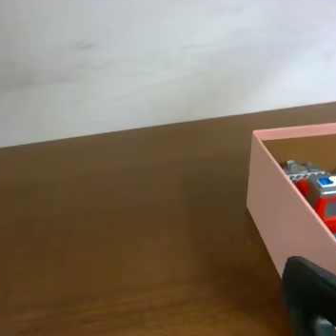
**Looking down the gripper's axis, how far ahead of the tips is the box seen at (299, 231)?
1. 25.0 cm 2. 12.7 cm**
2

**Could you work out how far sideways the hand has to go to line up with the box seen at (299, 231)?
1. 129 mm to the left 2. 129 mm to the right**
2

